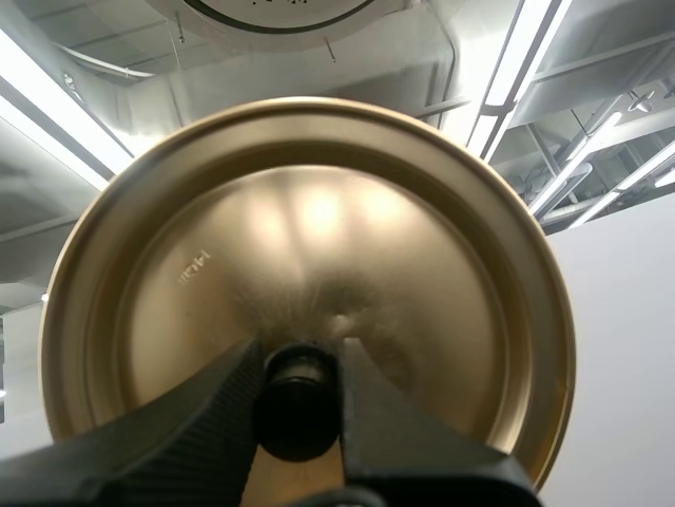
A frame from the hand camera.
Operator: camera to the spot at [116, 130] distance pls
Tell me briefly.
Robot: Roughly 1.86 meters from the viewpoint.
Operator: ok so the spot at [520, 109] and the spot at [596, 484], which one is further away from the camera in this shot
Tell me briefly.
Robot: Farther: the spot at [520, 109]
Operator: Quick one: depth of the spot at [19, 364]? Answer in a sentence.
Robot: Its depth is about 2.90 meters.
